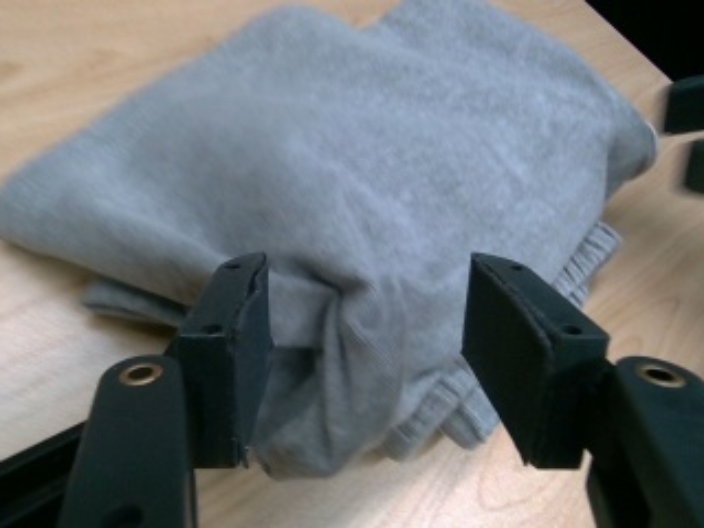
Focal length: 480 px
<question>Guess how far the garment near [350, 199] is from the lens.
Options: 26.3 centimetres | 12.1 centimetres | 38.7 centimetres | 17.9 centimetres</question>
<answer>12.1 centimetres</answer>
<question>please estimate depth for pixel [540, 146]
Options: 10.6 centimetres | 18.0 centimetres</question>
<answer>18.0 centimetres</answer>
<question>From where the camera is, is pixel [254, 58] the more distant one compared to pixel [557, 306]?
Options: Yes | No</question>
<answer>Yes</answer>
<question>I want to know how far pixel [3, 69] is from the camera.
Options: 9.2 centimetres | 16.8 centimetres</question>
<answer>16.8 centimetres</answer>
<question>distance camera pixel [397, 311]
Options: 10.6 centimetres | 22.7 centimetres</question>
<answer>10.6 centimetres</answer>
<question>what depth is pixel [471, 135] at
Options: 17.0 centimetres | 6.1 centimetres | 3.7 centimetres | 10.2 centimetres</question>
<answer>17.0 centimetres</answer>
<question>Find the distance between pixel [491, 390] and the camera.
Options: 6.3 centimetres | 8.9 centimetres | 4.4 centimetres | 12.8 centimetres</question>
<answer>8.9 centimetres</answer>
